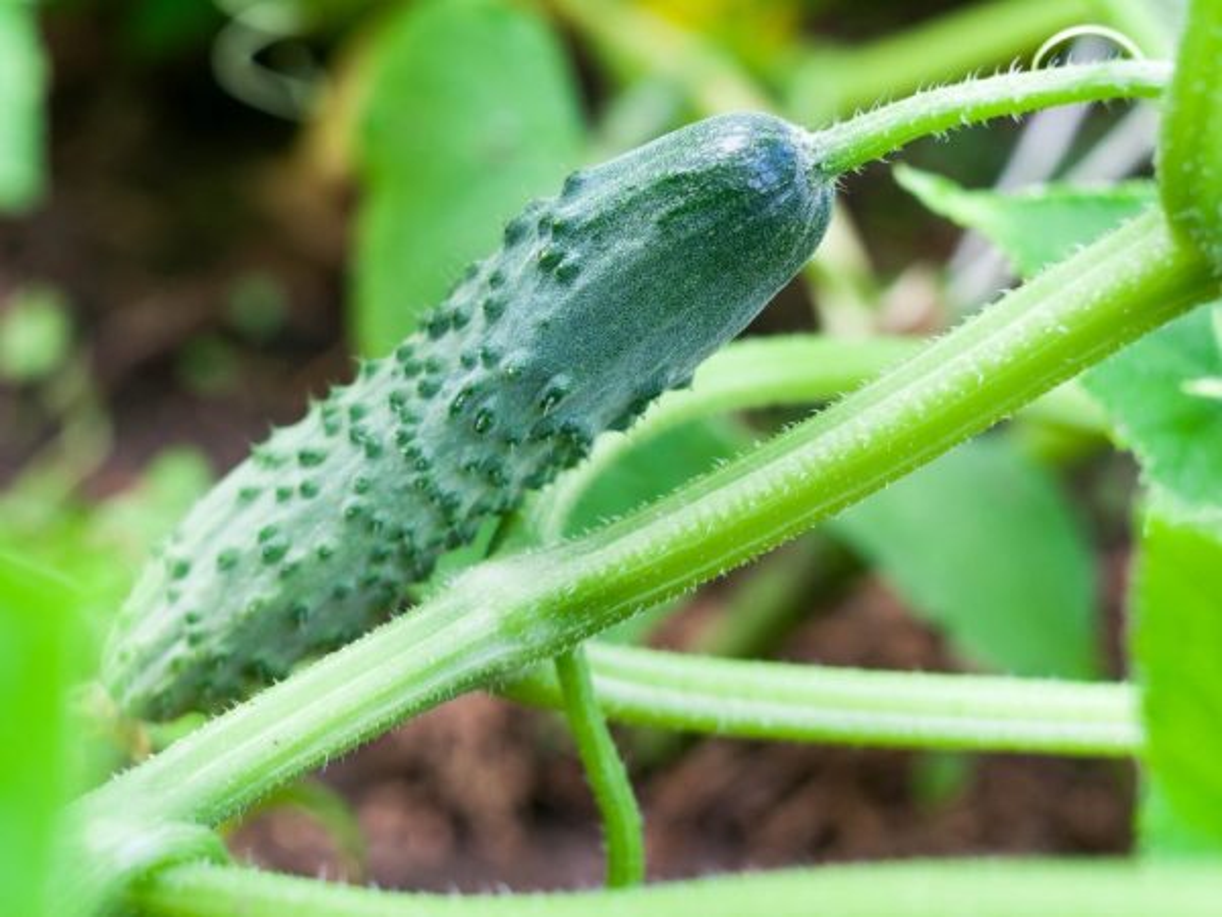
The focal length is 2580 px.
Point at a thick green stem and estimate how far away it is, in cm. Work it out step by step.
Pixel: (681, 532)
Edge pixels: (110, 810), (1194, 263)
Apparent size = √((1194 - 110)² + (810 - 263)²) = 1214 px
Physical size ≈ 11.8 cm
Distance = focal length · physical size / apparent size = 2580 · 11.8 / 1214 = 25.1 cm
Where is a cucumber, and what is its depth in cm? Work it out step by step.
Pixel: (475, 408)
Edge pixels: (115, 695), (805, 139)
Apparent size = √((805 - 115)² + (695 - 139)²) = 886 px
Physical size ≈ 9.4 cm
Distance = focal length · physical size / apparent size = 2580 · 9.4 / 886 = 27.4 cm
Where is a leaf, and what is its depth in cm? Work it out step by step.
Pixel: (986, 559)
Edge pixels: (895, 483), (1096, 655)
Apparent size = √((1096 - 895)² + (655 - 483)²) = 265 px
Physical size ≈ 4.7 cm
Distance = focal length · physical size / apparent size = 2580 · 4.7 / 265 = 45.8 cm
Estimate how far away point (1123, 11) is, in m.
0.345
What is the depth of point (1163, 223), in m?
0.252
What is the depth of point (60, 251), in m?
0.626
